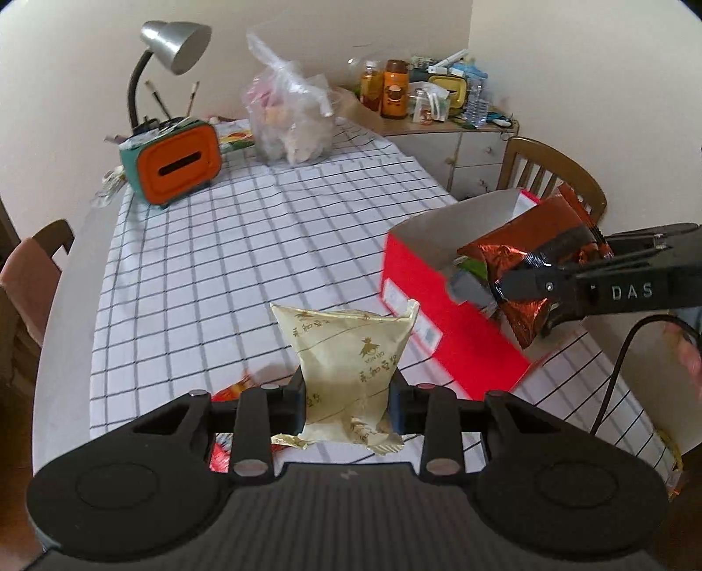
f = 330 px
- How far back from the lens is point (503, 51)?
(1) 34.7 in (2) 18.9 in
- 1
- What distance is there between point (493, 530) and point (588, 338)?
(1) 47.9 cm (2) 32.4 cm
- 1
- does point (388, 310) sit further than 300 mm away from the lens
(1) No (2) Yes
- 2
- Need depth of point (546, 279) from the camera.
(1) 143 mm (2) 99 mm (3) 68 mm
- 1
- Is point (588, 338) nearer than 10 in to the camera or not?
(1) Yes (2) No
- 2
